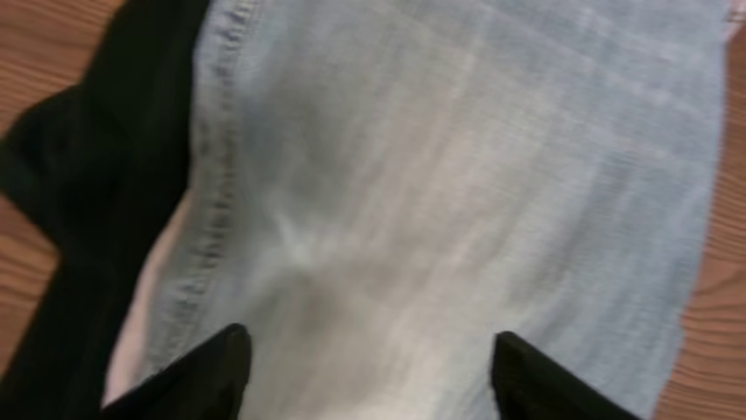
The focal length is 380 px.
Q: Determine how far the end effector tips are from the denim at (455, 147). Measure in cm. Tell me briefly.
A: It's 9.4 centimeters.
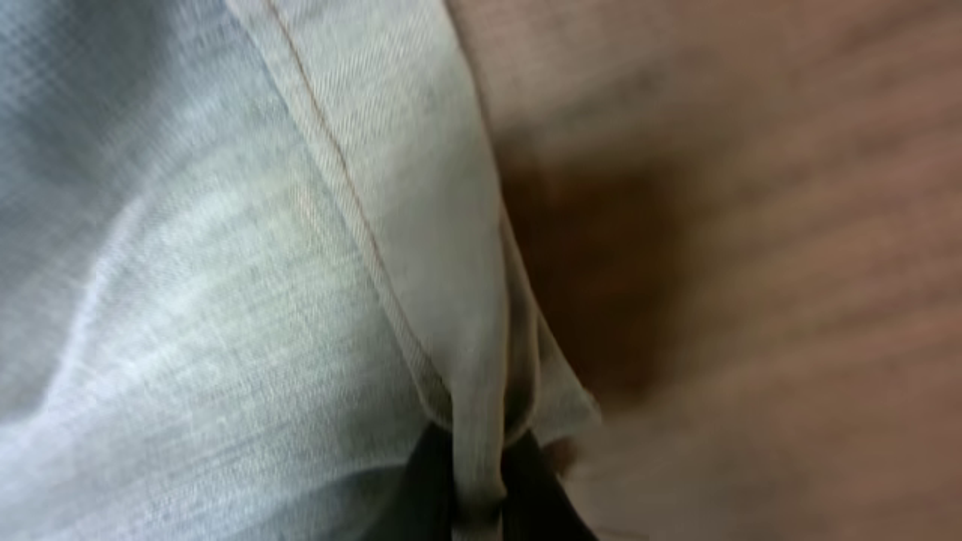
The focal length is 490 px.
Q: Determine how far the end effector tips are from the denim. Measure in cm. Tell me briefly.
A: It's 5.1 centimeters.
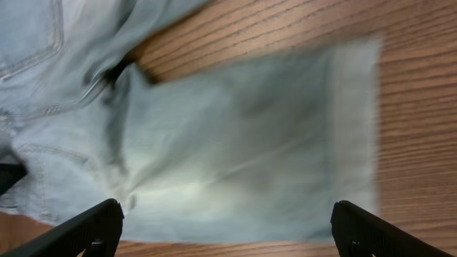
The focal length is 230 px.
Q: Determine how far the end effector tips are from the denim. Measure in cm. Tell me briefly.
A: It's 15.9 centimeters.
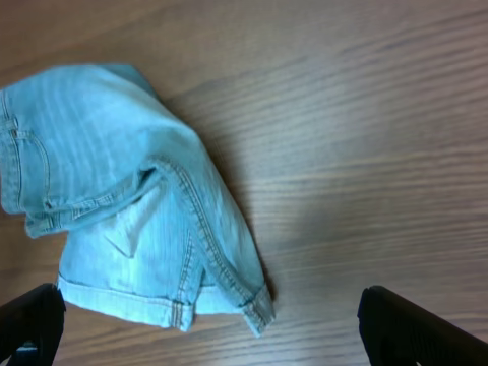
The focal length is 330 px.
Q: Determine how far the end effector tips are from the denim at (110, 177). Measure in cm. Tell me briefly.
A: It's 28.5 centimeters.
